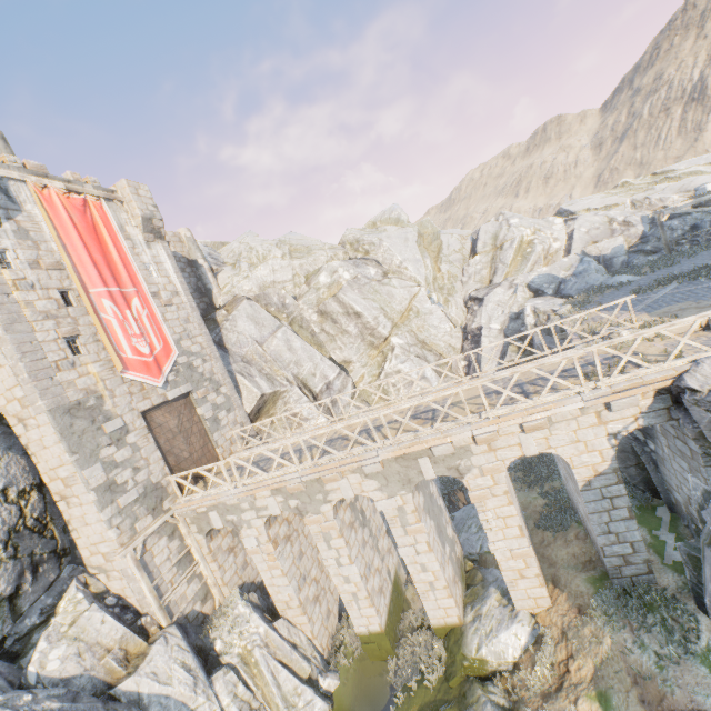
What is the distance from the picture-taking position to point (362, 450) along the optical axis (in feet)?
37.9

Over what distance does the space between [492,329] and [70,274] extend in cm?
2410

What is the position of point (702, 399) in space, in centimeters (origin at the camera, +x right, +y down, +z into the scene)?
(768, 97, 787)

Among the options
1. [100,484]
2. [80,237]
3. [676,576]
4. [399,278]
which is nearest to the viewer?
[676,576]

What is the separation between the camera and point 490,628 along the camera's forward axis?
38.3 feet

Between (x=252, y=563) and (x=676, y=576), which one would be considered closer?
(x=676, y=576)

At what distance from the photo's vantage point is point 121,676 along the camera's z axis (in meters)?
10.8

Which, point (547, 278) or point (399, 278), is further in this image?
point (399, 278)

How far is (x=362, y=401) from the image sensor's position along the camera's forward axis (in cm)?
2641

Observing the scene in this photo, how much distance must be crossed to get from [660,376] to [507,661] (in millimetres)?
9575

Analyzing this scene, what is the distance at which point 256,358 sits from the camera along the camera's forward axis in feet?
78.5

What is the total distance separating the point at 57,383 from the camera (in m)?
12.1

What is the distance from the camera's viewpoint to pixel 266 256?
2930cm

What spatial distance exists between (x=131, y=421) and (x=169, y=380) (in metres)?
2.77

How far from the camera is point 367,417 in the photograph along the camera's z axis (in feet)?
36.8

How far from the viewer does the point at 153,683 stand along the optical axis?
1070cm

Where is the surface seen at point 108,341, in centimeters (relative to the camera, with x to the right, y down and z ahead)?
(-971, -55, 1396)

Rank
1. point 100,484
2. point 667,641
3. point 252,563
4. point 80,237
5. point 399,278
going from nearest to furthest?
1. point 667,641
2. point 100,484
3. point 80,237
4. point 252,563
5. point 399,278

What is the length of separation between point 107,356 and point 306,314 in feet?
52.2

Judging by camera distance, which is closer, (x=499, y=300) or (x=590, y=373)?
(x=590, y=373)

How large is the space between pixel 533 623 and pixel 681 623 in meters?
3.84

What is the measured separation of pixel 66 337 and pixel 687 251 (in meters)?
31.9

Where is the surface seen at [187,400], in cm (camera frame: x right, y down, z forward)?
(-816, 218, 1723)
